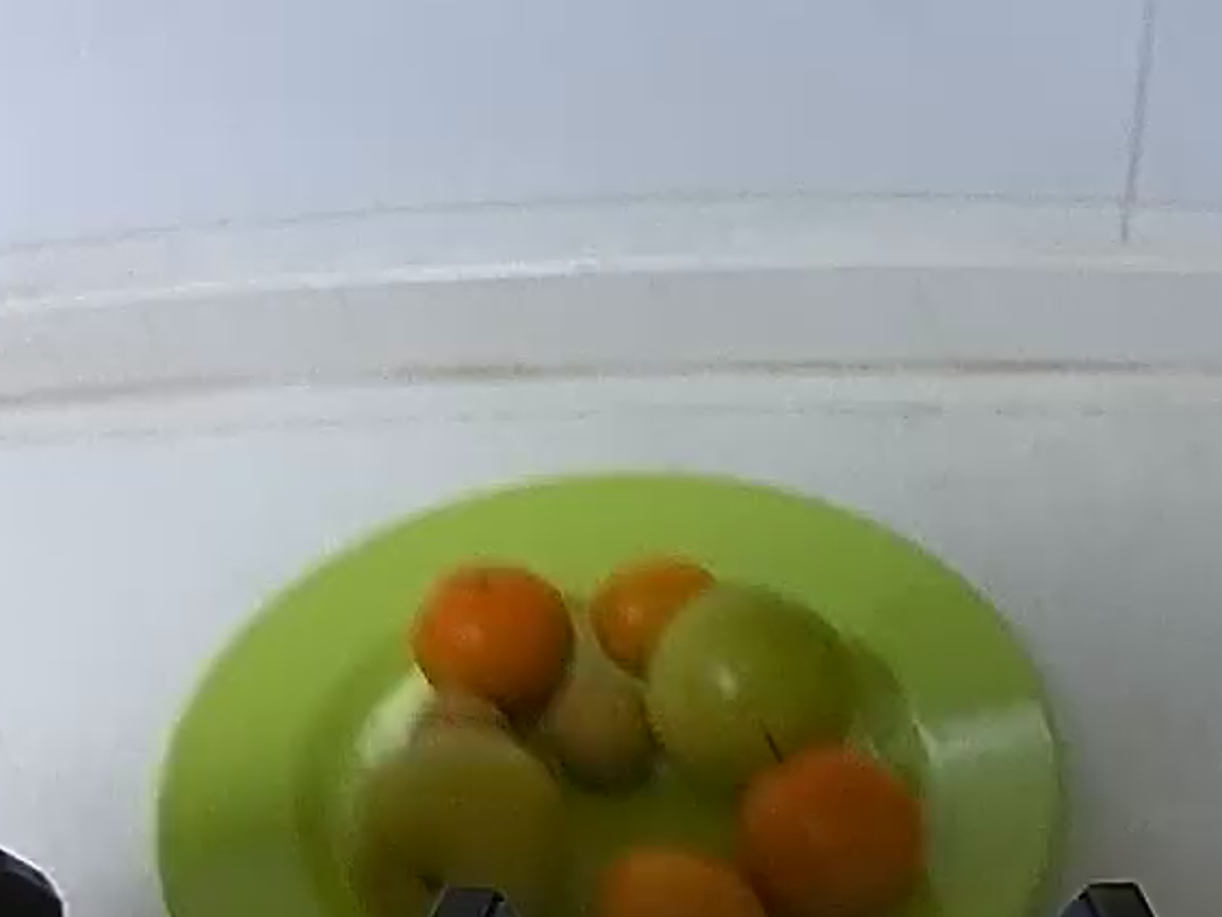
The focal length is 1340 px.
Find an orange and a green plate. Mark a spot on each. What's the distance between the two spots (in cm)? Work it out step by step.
Orange: pixel (824, 829), depth ~ 27.5 cm
Green plate: pixel (269, 751), depth ~ 32.2 cm
Offset in the image plane ~ 14.1 cm
Depth offset = 32.2 - 27.5 = 4.7 cm
Distance = sqrt(offset in the image plane**2 + depth offset**2) = sqrt(14.1**2 + 4.7**2) = 14.9 cm
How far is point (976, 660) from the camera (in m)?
0.345
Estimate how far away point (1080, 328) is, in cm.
49.2
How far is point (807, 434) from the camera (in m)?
0.466
